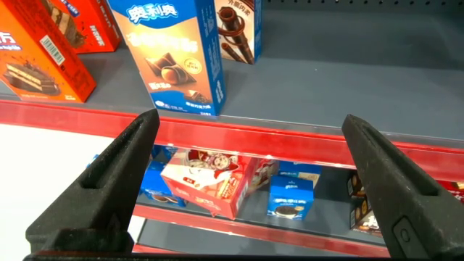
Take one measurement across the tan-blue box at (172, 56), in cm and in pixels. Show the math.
Real size: about 8.8 cm
Opposite edges: (135, 61), (219, 50)
Apparent size = sqrt((219 - 135)^2 + (61 - 50)^2) = 85 px
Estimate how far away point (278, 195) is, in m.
0.519
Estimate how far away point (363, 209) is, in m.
0.533
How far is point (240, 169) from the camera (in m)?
0.442
